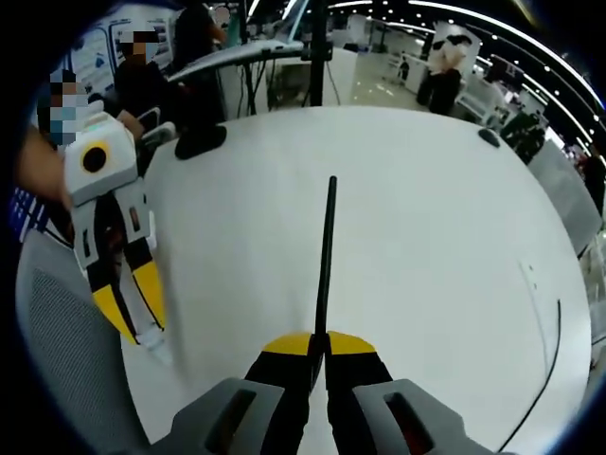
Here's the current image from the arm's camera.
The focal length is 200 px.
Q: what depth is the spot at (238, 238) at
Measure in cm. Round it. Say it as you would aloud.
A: Twenty centimetres.
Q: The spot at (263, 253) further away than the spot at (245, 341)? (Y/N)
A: Y.
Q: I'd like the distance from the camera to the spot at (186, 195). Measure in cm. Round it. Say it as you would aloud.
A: Twenty-three centimetres.
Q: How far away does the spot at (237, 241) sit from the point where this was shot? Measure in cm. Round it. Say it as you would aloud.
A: Twenty centimetres.
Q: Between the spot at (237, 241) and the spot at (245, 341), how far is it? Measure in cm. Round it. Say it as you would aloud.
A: Ten centimetres.
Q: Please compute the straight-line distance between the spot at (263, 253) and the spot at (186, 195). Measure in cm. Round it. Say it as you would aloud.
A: Fifteen centimetres.
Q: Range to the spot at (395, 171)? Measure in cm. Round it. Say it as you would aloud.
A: Twenty-seven centimetres.
